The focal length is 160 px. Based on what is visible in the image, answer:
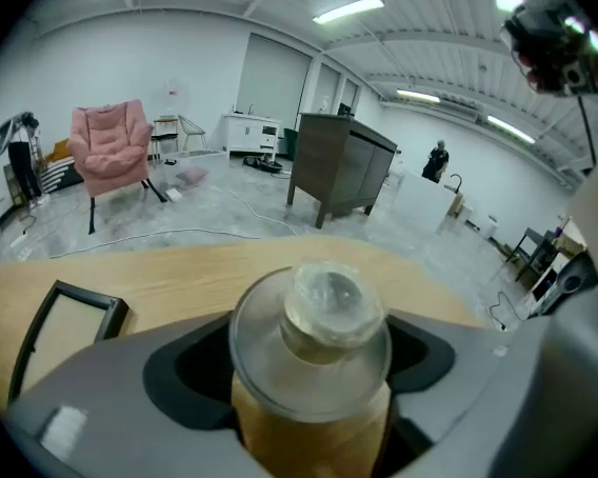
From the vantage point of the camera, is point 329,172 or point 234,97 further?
point 234,97

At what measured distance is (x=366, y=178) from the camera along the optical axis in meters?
1.192

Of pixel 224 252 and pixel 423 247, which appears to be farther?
pixel 423 247

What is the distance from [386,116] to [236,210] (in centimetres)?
637.2

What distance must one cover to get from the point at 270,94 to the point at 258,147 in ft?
4.468

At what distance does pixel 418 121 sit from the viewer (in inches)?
143.83

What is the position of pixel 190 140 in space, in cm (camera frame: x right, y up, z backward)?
(-203.1, 179.5, -234.2)

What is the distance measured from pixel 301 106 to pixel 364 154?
11.469ft

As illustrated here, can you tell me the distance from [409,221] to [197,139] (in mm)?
3797

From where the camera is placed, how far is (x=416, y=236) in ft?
4.937

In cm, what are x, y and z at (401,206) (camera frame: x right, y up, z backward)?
(150.7, 47.5, -204.2)

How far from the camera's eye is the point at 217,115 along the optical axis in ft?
7.718

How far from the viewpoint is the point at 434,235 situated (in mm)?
1663

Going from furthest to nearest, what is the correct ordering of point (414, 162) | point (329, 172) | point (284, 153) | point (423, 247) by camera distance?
point (414, 162) → point (284, 153) → point (423, 247) → point (329, 172)

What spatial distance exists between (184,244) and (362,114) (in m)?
5.861

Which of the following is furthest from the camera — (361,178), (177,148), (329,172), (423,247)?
(177,148)

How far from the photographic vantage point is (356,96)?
12.107ft

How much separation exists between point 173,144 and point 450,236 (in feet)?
15.004

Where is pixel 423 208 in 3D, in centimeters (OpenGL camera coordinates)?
(170.3, 41.2, -178.9)

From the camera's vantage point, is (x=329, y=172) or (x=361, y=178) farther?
(x=361, y=178)

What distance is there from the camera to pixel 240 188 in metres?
1.556

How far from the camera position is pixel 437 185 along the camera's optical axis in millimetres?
1567

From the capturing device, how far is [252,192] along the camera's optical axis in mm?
1543
